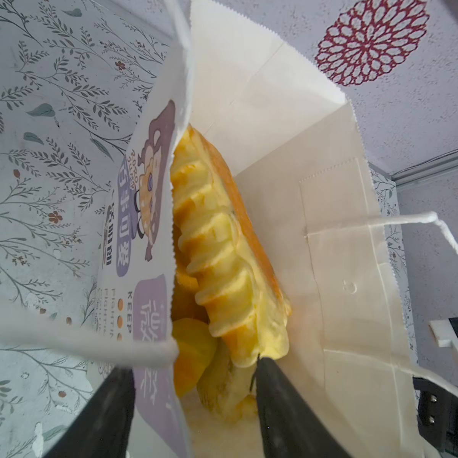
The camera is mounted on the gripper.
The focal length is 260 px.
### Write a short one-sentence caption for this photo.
A look down into a cream paper bag holding a ridged yellow loaf-like item and other yellow items, on a leafy patterned surface.

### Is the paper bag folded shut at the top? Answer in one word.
No

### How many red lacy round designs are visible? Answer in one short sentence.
There is one red lacy round design.

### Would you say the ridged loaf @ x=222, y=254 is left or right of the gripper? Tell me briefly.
My answer: right.

